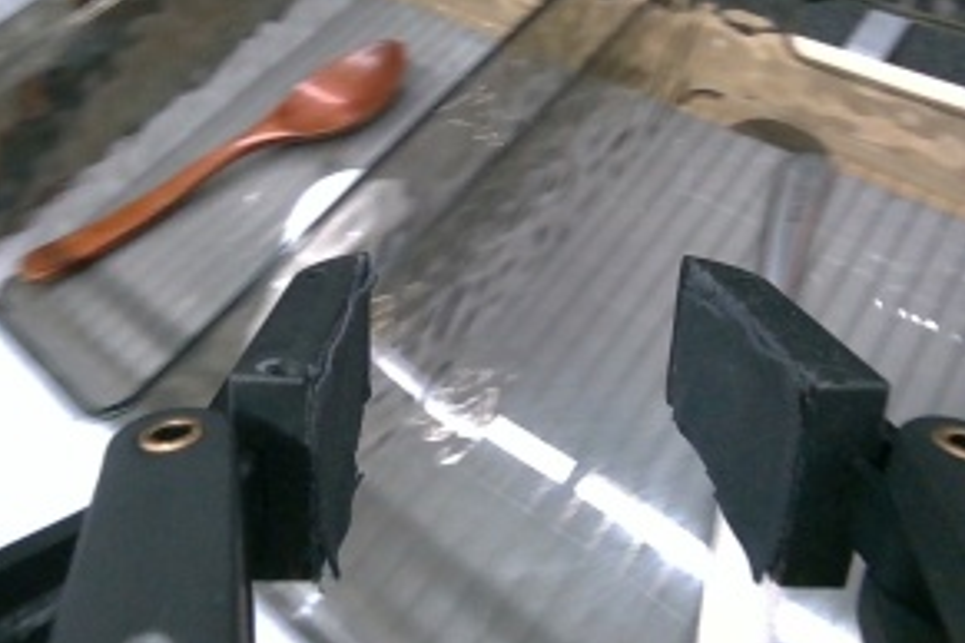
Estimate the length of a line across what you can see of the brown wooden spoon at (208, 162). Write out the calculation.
Physical span ≈ 17.9 cm
Edges: (24, 256), (406, 63)
Span in pixels = √((406 − 24)² + (256 − 63)²) = 428 px
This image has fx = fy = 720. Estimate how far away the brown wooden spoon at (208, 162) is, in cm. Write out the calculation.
Depth = focal length × physical span ÷ span in pixels = 720 × 17.9 ÷ 428 = 30.1 cm
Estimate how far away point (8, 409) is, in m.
0.26
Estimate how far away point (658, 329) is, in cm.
24.7
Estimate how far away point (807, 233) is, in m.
0.26
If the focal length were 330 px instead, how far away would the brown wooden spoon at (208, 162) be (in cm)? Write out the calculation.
Depth = focal length × physical span ÷ span in pixels = 330 × 17.9 ÷ 428 = 13.8 cm
